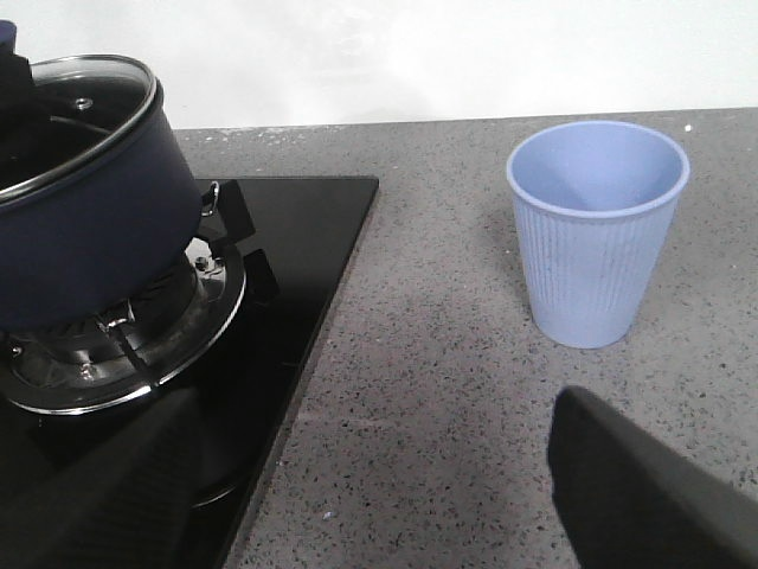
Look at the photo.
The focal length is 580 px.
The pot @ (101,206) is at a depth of 295 mm.
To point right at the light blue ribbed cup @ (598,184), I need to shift 119 mm to the right and 5 mm up.
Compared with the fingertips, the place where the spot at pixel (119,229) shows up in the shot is higher.
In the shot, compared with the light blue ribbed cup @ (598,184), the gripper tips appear lower.
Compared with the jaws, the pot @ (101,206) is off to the left.
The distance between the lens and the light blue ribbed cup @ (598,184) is 316 mm.
